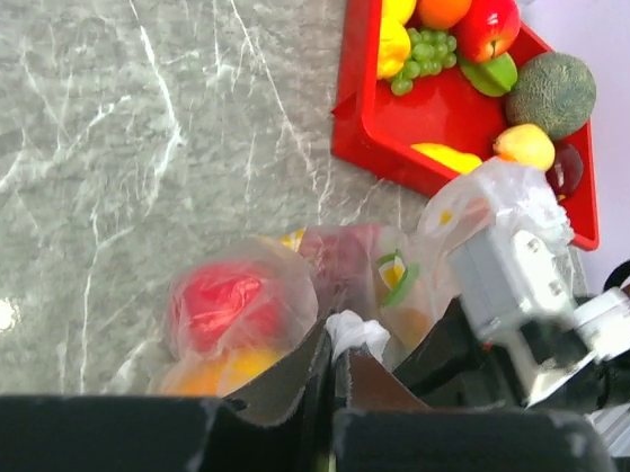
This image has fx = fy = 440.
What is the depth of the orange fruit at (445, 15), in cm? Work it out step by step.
Real span ≈ 5.4 cm
Endpoints: (418, 15), (464, 15)
Apparent span = 464 - 418 = 46 px
Distance from the camera = focal length × real span / apparent span = 440 × 5.4 / 46 = 51.7 cm
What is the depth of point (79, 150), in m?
0.323
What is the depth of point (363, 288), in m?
0.377
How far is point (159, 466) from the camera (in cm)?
3.1
